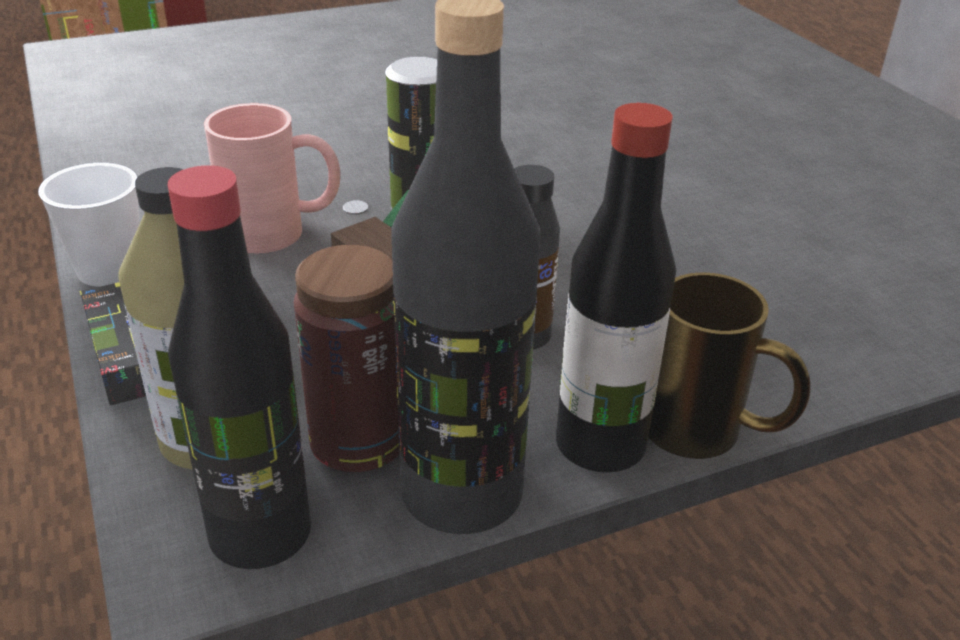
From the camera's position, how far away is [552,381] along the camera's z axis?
69.0 centimetres

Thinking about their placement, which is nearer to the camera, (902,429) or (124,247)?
(902,429)

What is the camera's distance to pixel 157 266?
1.748 feet

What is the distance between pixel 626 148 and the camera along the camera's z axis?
19.83 inches

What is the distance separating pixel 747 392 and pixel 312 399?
272 millimetres

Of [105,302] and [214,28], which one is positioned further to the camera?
[214,28]

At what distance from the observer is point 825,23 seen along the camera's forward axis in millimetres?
3841

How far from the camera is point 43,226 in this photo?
8.135ft

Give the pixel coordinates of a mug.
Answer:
(717,367)

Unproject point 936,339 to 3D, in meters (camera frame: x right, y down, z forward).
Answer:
(0.347, 0.015, 0.740)

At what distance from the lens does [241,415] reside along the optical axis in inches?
19.02

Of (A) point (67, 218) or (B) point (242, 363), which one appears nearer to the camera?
(B) point (242, 363)

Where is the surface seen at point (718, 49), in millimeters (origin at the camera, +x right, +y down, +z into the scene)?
(299, -340, 1220)

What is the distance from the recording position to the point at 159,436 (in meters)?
0.610

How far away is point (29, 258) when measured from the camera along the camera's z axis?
2.359m

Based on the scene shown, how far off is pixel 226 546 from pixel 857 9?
4083 mm

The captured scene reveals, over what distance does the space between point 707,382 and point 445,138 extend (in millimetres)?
242

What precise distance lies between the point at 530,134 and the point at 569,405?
0.477 metres
